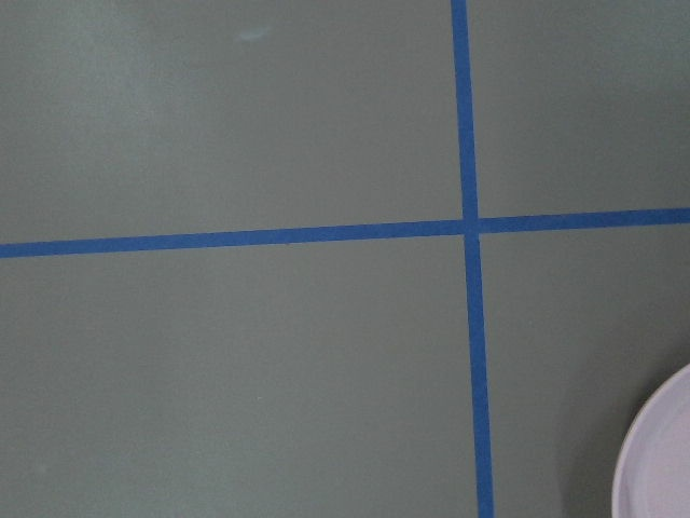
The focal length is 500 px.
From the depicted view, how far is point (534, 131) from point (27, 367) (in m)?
0.387

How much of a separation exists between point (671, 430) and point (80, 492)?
39.4cm

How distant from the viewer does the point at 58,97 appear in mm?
359

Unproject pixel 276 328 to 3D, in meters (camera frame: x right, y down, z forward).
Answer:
(-0.046, 0.046, 0.340)

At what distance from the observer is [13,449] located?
0.357 metres

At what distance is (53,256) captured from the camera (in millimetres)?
357

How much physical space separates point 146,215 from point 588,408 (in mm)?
321

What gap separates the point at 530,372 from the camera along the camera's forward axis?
1.057 ft

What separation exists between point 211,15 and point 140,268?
0.183m

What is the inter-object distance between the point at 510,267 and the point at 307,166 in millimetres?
150

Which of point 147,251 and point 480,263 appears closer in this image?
point 480,263

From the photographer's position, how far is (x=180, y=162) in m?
0.349

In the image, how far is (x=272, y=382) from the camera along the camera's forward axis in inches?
13.35

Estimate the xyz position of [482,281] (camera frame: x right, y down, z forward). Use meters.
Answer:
(0.090, 0.013, 0.327)

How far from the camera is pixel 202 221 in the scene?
34.6cm

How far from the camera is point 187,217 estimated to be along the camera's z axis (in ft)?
1.140

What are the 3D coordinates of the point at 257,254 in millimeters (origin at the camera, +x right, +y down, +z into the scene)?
(-60, -5, 342)

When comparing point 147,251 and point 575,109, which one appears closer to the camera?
point 575,109

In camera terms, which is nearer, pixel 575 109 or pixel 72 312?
pixel 575 109

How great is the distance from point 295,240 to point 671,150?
24.8cm

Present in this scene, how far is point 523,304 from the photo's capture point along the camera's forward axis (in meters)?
0.324
